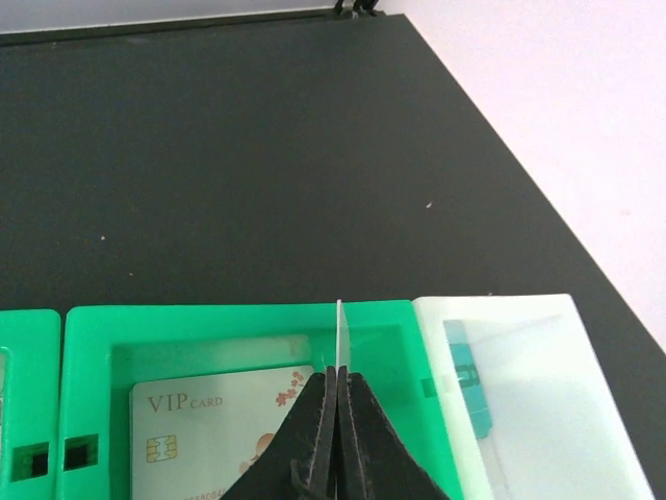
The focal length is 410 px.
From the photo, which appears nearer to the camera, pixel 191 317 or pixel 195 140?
pixel 191 317

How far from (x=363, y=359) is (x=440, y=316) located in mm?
39

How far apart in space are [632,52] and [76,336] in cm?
45.9

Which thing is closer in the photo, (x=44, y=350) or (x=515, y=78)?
(x=44, y=350)

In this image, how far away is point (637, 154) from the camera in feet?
1.262

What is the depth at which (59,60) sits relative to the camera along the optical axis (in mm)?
225

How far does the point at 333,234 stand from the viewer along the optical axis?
0.270 m

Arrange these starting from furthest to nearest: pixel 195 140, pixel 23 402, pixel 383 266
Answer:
pixel 383 266 → pixel 195 140 → pixel 23 402

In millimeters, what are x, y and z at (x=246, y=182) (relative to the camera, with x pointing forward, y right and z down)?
(253, -54, -44)

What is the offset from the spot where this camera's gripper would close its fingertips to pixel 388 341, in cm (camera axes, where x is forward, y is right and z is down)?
(7.1, 2.2, 0.2)

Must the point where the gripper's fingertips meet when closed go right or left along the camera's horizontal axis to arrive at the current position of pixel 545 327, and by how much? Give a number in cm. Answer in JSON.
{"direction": "right", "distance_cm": 12.2}

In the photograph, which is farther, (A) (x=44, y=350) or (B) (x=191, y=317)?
(B) (x=191, y=317)

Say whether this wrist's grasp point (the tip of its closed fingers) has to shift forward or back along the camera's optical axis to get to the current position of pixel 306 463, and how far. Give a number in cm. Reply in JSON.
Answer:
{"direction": "back", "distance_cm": 4.0}

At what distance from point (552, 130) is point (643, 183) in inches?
3.92

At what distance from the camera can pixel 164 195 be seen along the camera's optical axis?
0.221m

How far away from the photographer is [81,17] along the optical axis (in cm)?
27.9

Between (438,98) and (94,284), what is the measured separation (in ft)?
1.221

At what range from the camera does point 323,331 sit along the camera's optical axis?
15.4 centimetres

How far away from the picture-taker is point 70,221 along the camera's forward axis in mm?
191

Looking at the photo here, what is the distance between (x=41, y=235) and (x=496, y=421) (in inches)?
10.75

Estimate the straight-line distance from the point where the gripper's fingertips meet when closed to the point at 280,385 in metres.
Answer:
0.112

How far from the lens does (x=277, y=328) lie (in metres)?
0.136

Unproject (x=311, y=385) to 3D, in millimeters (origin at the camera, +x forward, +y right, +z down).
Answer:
(83, -4, 27)

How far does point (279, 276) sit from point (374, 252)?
0.076 meters

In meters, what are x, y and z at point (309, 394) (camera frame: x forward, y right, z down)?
(0.079, -0.005, 0.027)

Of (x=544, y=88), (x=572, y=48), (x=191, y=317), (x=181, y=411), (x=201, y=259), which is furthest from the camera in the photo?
(x=544, y=88)

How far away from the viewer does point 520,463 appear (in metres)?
0.244
